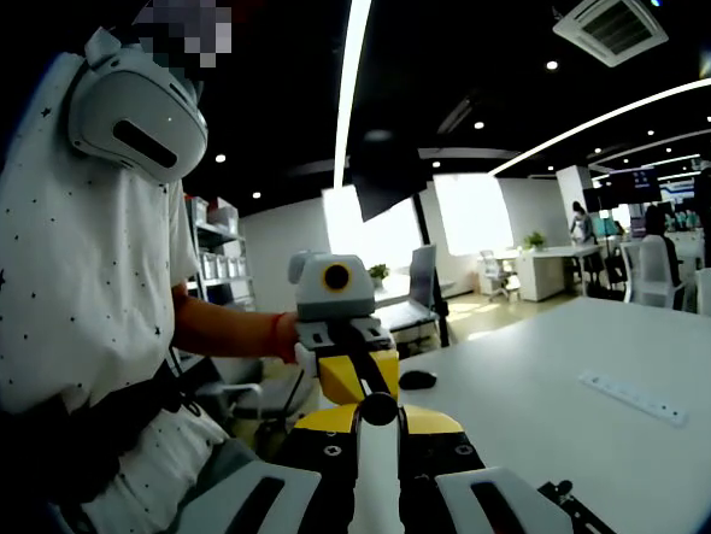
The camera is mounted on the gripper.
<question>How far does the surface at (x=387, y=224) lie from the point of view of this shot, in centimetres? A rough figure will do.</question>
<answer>roughly 451 cm</answer>
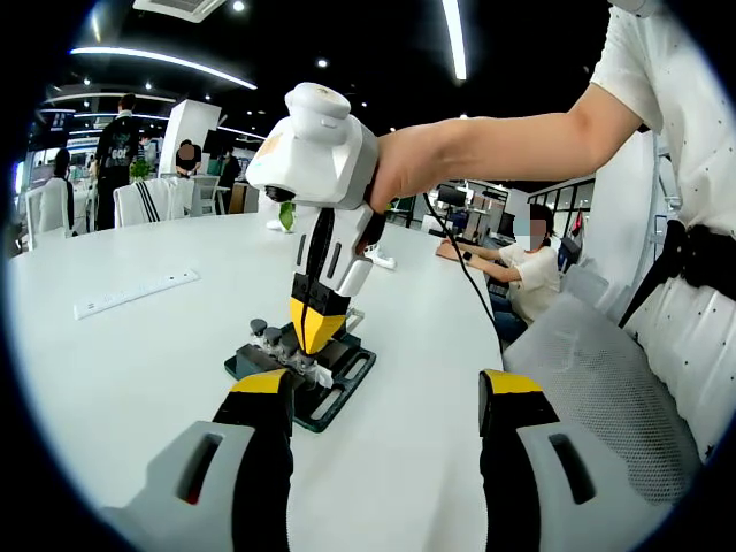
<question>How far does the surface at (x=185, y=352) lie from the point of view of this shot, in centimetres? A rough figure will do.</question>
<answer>roughly 21 cm</answer>
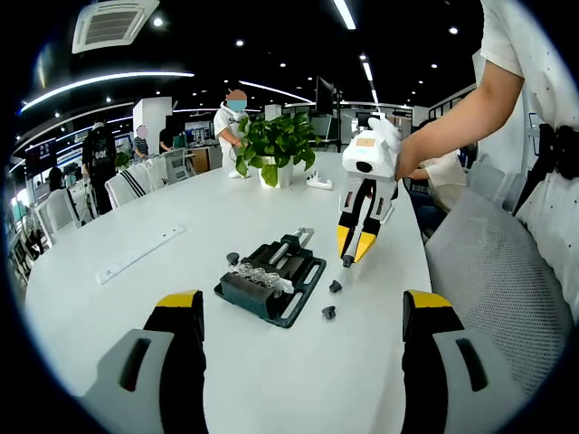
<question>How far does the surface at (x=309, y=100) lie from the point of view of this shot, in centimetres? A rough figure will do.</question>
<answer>roughly 514 cm</answer>
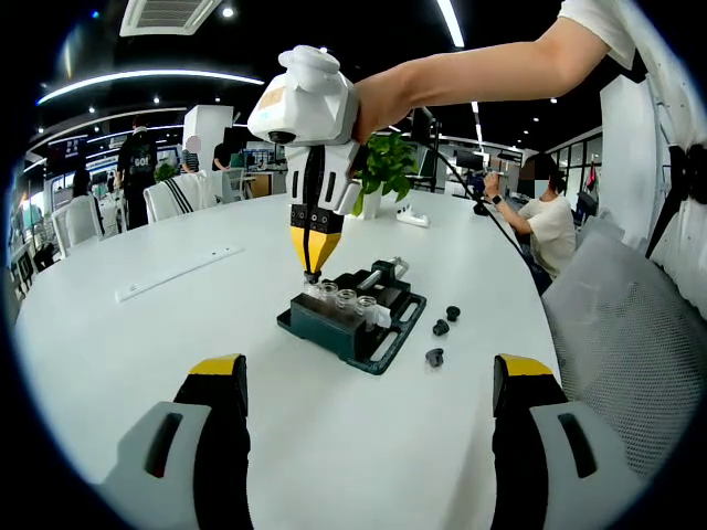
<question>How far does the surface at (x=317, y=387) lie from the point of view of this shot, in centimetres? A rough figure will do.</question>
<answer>roughly 18 cm</answer>
